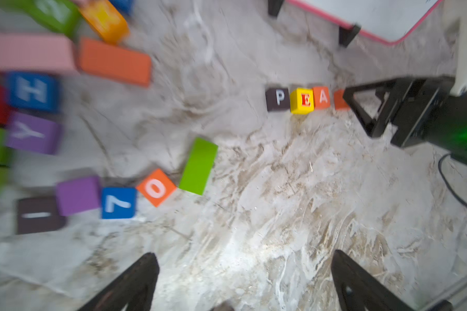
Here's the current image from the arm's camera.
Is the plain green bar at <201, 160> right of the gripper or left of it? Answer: left
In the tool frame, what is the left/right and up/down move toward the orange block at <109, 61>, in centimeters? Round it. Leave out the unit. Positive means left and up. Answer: +14, +9
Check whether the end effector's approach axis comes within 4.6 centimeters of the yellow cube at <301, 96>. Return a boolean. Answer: False
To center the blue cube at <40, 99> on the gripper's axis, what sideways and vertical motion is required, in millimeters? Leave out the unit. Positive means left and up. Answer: +186, +63
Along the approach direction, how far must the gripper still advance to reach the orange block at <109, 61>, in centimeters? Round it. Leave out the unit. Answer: 14
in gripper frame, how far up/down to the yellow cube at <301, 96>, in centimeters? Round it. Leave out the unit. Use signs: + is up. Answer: +5
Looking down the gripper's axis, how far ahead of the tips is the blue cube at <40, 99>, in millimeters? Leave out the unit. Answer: 103
